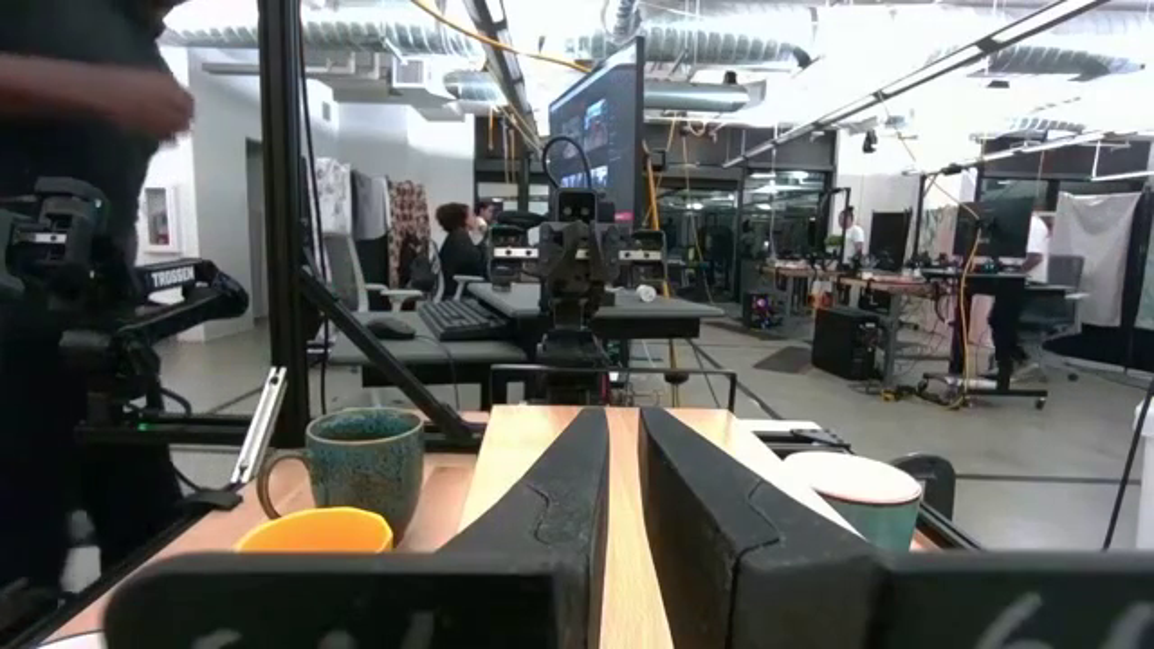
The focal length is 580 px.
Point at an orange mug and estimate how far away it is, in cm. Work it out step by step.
Pixel: (334, 529)
Edge pixels: (251, 530), (392, 530)
Apparent size = 392 − 251 = 141 px
Real size ≈ 9.1 cm
Depth = focal length × real size / apparent size = 580 × 9.1 / 141 = 37.4 cm
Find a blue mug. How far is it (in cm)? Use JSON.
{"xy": [363, 457], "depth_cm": 48.8}
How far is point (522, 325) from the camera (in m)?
1.117
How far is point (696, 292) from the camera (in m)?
5.781
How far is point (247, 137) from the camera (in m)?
4.554
